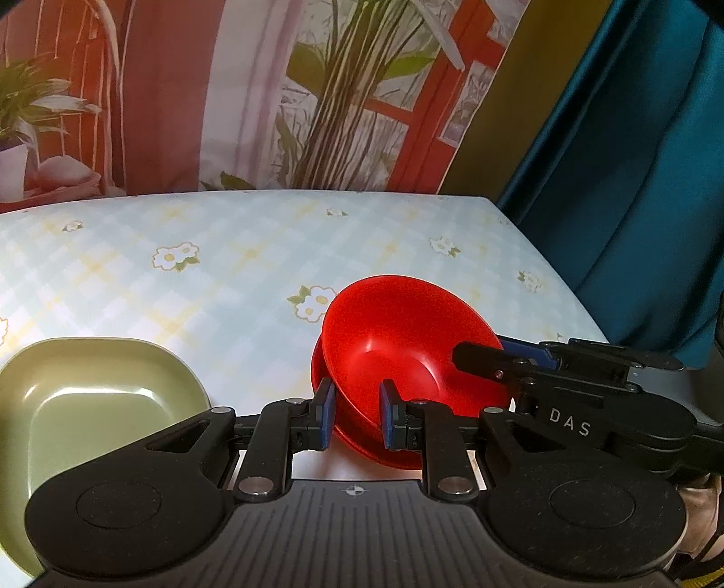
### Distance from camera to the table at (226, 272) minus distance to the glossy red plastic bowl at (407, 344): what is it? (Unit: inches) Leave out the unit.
2.6

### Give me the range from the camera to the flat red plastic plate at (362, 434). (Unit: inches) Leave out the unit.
5.7

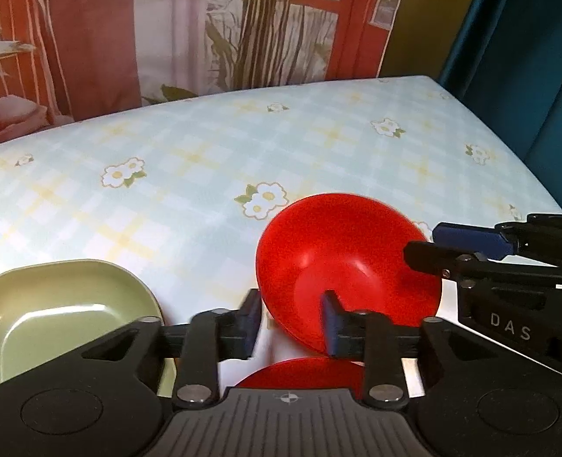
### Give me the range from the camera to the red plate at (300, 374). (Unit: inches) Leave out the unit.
6.0

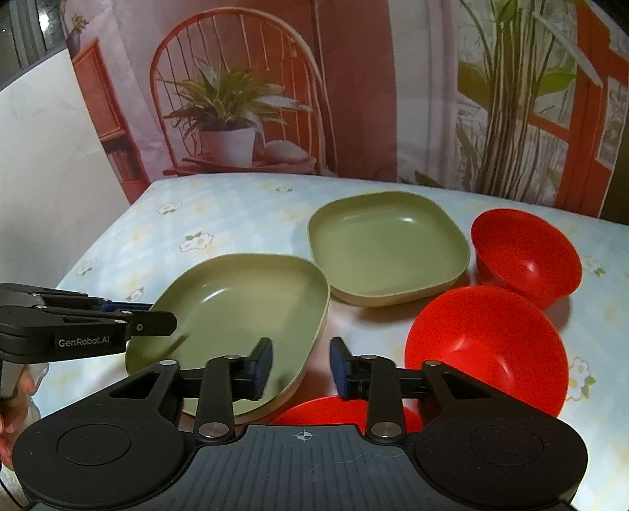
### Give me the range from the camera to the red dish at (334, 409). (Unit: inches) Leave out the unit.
5.4

